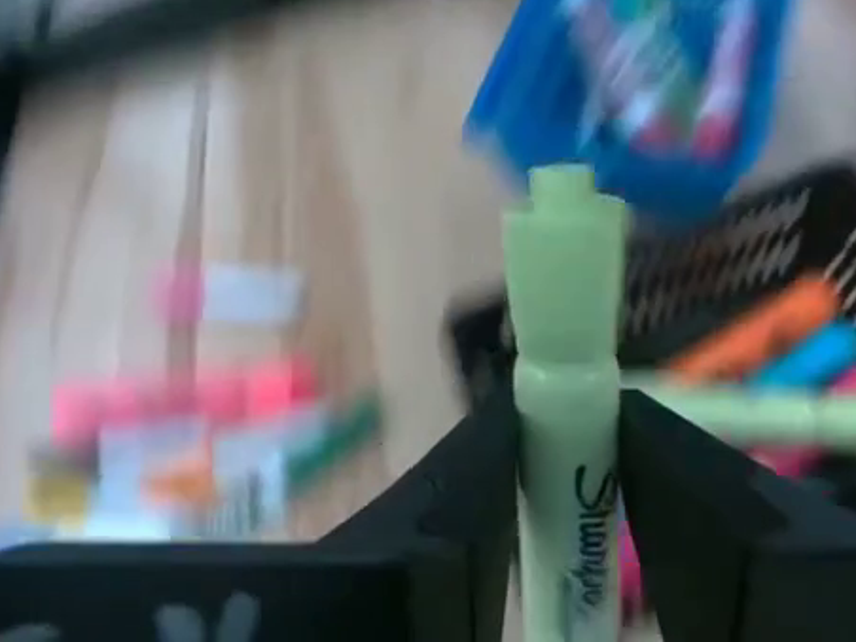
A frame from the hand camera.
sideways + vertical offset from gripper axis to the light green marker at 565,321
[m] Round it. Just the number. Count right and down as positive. 0.00, -0.02
